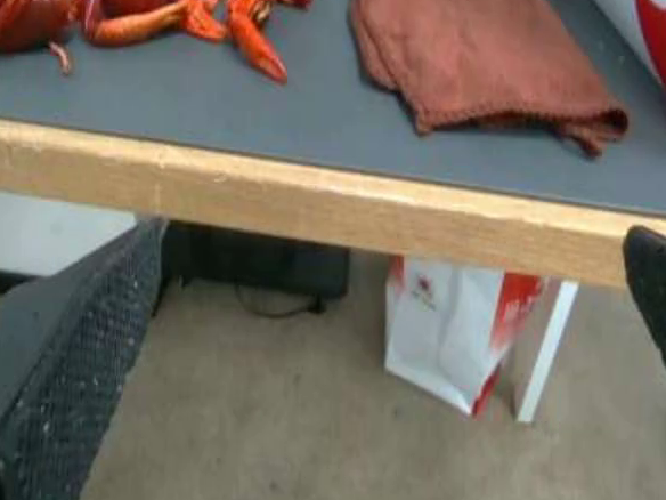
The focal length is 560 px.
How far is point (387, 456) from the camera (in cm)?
109.7
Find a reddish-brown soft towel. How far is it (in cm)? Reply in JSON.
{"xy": [454, 32], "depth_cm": 31.4}
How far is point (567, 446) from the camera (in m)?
1.113
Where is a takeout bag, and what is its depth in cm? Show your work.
Position in the image: (457, 317)
Edges: (386, 325), (510, 346)
Size in the image = sqrt((510 - 386)^2 + (346 - 325)^2) = 126 px
True size: about 24.7 cm
Depth = focal length * true size / size in the image = 560 * 24.7 / 126 = 109.8 cm
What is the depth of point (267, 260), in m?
1.246
